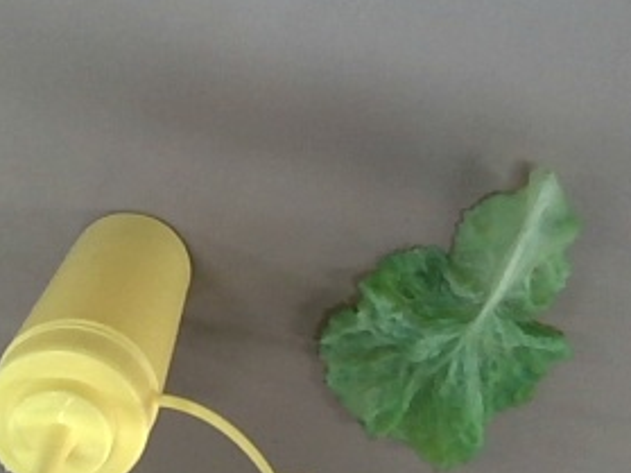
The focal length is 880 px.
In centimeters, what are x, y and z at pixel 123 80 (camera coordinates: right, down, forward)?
(-9.7, -7.9, 43.7)

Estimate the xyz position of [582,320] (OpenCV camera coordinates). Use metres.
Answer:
(0.143, 0.045, 0.480)

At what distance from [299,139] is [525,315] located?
5.90 inches

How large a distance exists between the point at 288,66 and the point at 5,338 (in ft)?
0.719

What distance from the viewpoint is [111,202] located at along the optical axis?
45.8 cm

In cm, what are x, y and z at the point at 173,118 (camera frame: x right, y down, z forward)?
(-7.3, -6.0, 44.4)

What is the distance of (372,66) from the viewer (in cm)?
43.6

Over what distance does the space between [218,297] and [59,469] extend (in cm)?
19.0

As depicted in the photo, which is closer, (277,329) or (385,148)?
(385,148)

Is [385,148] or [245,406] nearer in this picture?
[385,148]

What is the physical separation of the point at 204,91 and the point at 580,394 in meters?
0.264

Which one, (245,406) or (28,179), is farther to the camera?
(245,406)

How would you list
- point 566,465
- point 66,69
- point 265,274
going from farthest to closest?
point 566,465, point 265,274, point 66,69

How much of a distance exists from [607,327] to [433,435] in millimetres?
110

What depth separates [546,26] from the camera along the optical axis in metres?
0.430

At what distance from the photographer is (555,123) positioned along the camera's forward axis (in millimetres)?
446

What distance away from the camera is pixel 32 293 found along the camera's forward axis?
1.555 feet

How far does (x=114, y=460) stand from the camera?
32.0cm

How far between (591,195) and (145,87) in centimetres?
23.3

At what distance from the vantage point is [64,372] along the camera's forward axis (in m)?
0.309

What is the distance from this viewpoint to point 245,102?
1.448 feet

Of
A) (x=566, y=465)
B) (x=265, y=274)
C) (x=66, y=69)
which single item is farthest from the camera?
(x=566, y=465)

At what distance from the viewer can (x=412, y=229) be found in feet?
1.521
